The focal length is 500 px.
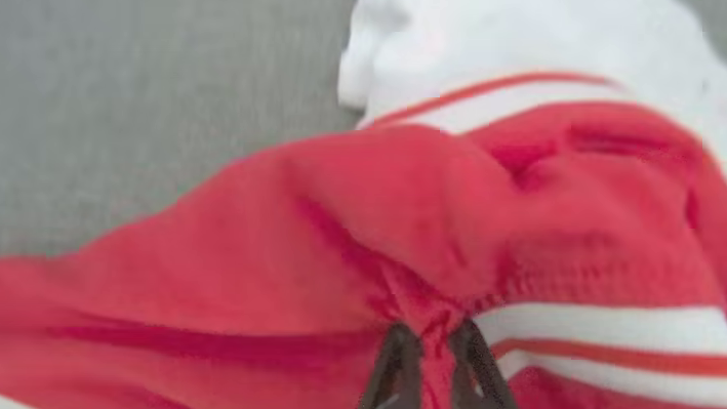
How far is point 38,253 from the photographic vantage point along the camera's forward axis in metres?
0.19

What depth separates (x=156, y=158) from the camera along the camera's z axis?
202 mm

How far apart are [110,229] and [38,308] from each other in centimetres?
3.6

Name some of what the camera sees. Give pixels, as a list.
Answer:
- garment [563, 207]

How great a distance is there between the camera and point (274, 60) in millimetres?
218

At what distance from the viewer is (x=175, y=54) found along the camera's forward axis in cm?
22.7

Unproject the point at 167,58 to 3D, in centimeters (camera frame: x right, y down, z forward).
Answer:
(-7.9, -5.9, 22.6)

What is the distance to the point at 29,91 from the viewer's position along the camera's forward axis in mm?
226

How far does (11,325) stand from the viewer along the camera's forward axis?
0.17m

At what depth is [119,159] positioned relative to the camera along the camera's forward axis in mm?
204

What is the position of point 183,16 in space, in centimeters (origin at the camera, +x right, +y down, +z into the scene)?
(-7.6, -8.0, 23.7)

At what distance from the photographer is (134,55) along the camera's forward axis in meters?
0.23
